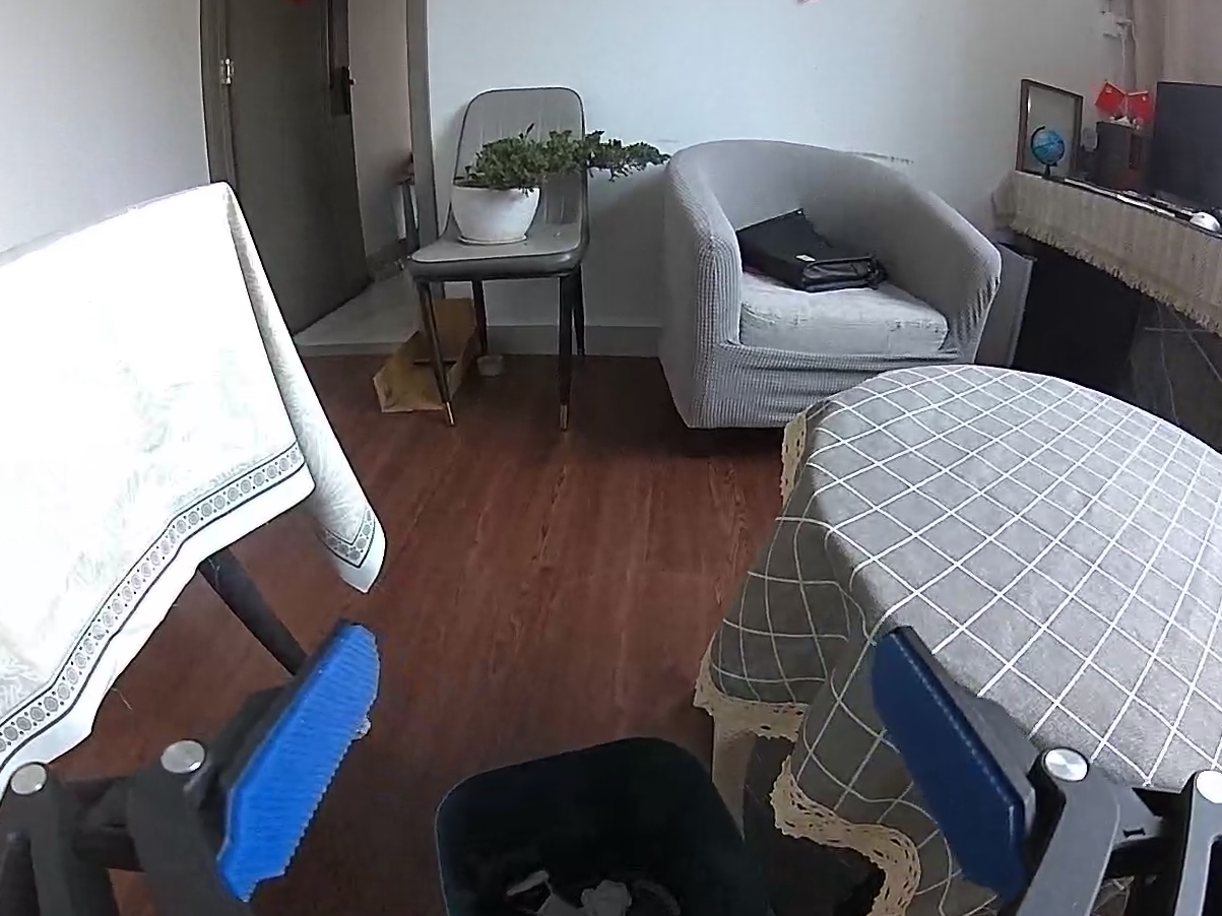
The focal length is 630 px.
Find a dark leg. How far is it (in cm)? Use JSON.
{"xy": [565, 285], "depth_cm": 138.3}
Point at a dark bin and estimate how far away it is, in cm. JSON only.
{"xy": [638, 808], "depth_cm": 52.7}
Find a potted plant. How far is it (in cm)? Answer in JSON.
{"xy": [498, 189], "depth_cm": 132.3}
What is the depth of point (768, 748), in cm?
61.7
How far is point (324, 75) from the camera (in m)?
2.10
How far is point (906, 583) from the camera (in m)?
0.30
